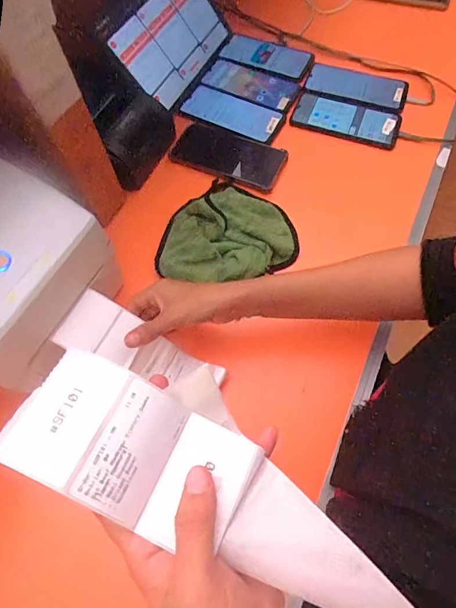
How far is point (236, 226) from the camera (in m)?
0.512
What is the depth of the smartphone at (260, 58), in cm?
70.3
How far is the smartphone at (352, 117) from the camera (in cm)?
62.0
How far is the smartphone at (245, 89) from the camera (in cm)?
66.9
